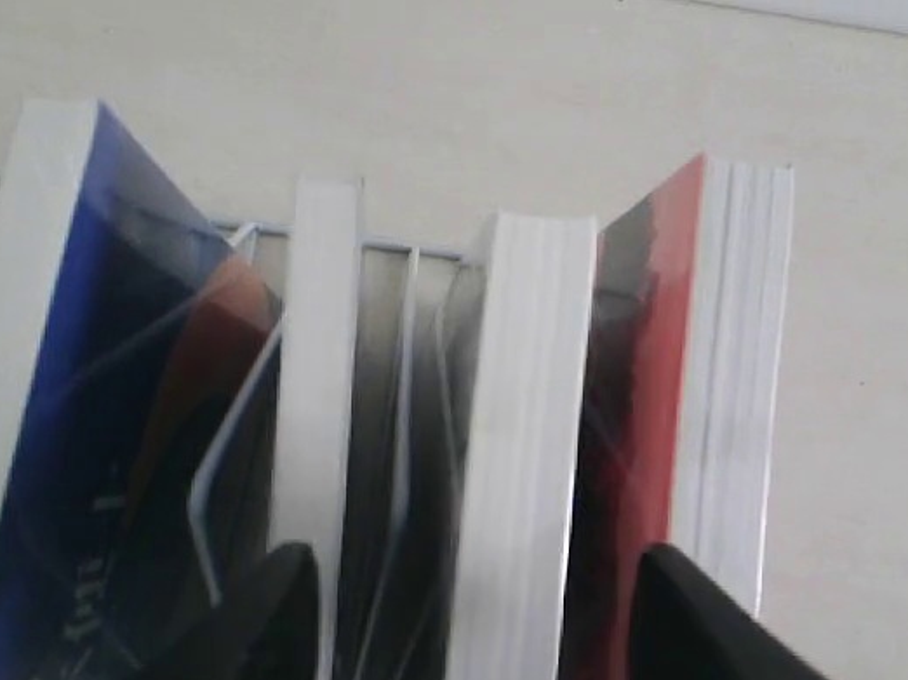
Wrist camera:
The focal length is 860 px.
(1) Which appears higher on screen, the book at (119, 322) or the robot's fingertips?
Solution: The book at (119, 322).
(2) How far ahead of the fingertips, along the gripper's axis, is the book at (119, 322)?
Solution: 0.053 metres.
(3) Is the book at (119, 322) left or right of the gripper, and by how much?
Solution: 0.067 metres left.
